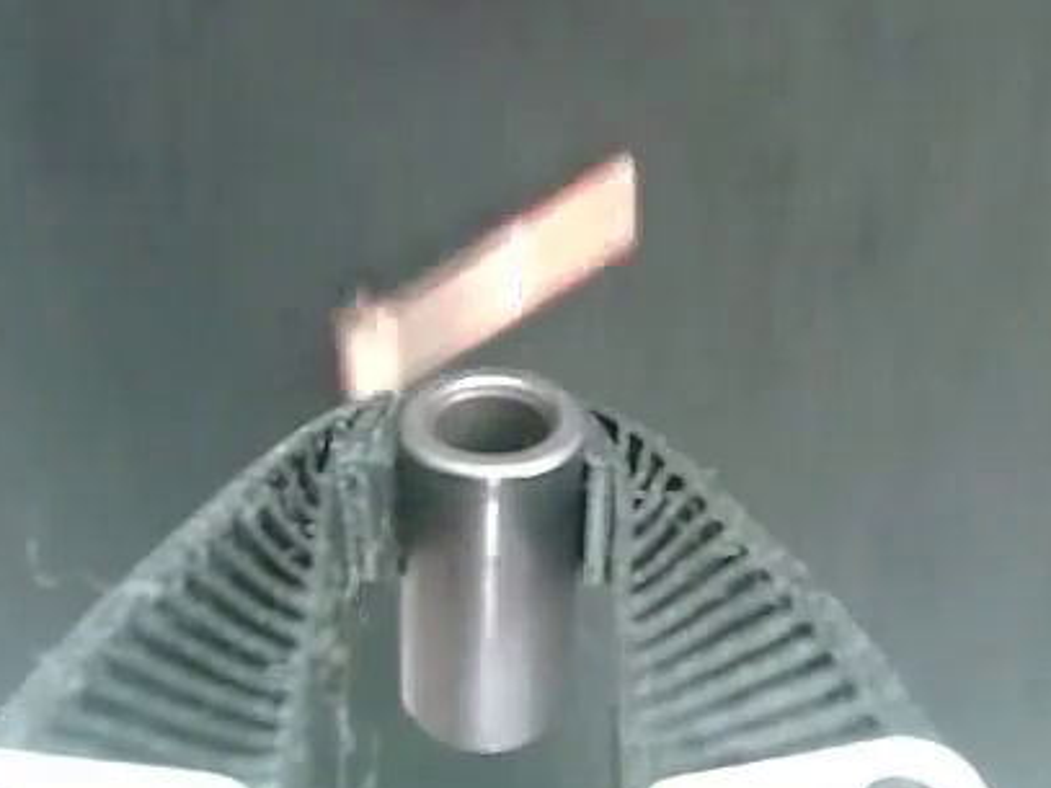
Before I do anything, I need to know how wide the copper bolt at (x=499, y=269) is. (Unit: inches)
Best guess: 0.8 in.

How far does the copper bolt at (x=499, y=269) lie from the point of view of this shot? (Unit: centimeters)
Around 27.7 cm.

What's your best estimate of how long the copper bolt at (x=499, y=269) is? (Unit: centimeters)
Looks like 8.2 cm.

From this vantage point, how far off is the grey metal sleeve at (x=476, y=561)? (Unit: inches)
Approximately 4.4 in.

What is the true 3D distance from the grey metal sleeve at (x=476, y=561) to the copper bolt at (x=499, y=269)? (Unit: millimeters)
I get 166 mm.

